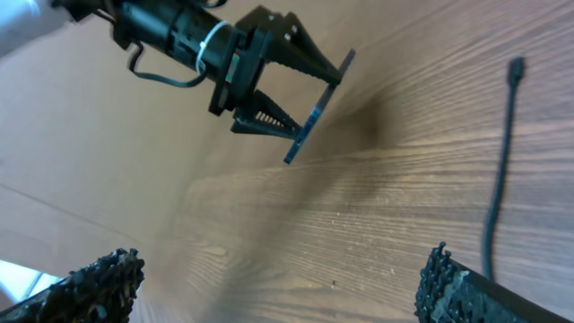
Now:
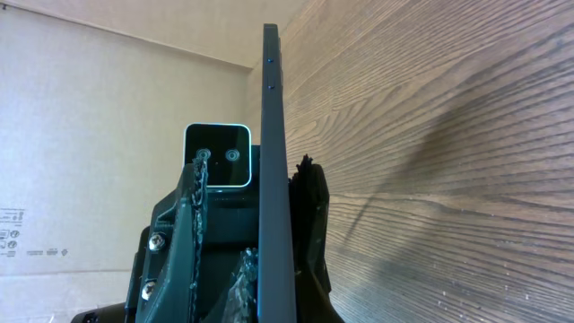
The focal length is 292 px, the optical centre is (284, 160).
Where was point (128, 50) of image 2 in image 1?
hidden
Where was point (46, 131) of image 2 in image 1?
[47, 55]
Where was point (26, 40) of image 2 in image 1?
out of view
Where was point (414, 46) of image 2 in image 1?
[369, 65]
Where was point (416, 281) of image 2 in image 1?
[321, 212]
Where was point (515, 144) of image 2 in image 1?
[406, 116]
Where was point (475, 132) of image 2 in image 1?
[387, 111]
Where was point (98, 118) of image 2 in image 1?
[99, 67]
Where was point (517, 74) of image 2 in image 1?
[418, 79]
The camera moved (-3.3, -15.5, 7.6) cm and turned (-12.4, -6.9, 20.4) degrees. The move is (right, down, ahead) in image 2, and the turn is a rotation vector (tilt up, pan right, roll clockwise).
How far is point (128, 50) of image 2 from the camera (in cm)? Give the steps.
Same point in image 1: hidden, so can't triangulate
Depth ≈ 84.6 cm
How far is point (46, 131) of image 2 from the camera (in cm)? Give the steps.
Same point in image 1: (47, 55)
Lens distortion: small
Without the rotation = (47, 55) rotated by (12.4, 6.9, -20.4) degrees = (55, 78)
Parallax in y = 78 − 131 = -53 px
Pixels from centre = 78 − 160 = -82 px
Depth = (focal length × move down − pixels from centre × move ahead) ÷ parallax = (292 × (-15.5) − (-82) × 7.6) ÷ (-53) = (-4526 − (-623.2)) ÷ (-53) = -3902.8 ÷ (-53) = 73.6 cm
